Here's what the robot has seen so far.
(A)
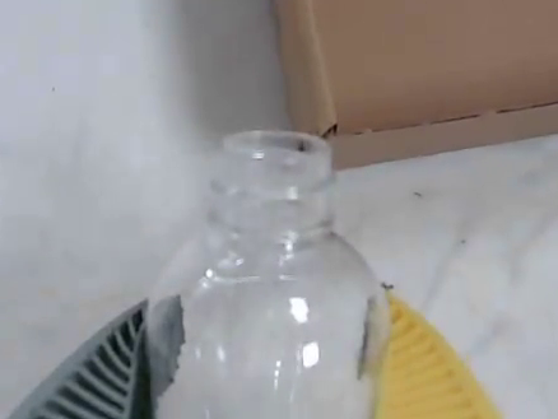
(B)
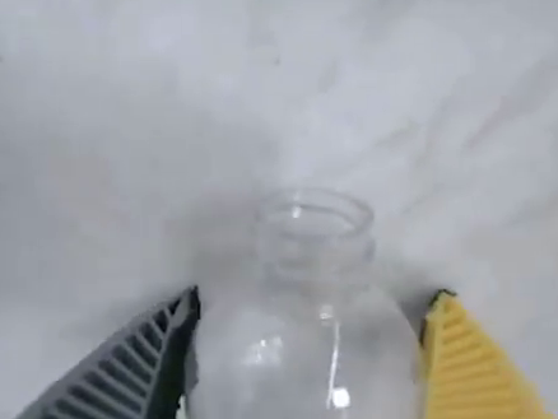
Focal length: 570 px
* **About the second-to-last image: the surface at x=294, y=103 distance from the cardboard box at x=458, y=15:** 0.063 m
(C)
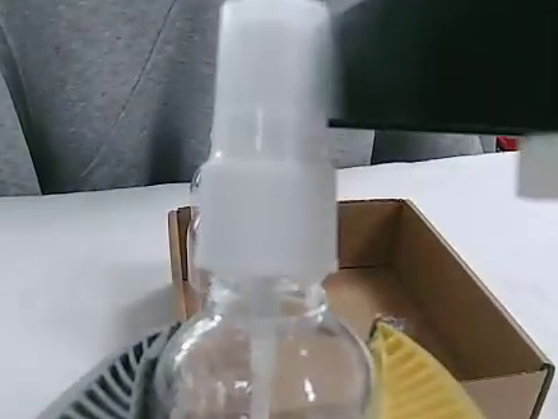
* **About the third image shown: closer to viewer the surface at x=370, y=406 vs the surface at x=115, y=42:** the surface at x=370, y=406
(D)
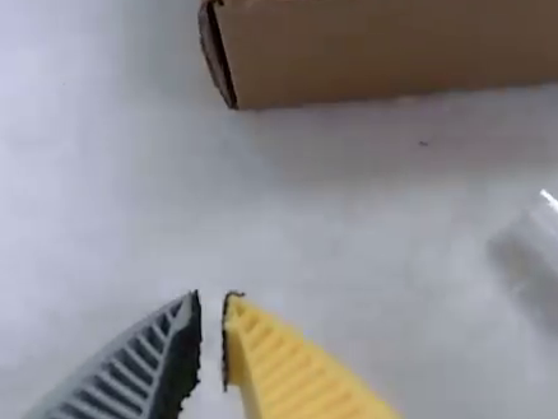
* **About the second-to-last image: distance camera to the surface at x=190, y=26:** 0.453 m
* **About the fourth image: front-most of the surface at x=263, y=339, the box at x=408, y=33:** the surface at x=263, y=339
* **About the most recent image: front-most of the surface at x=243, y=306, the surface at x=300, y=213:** the surface at x=243, y=306
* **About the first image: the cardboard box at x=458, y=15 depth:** 0.193 m
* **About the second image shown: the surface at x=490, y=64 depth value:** 0.106 m
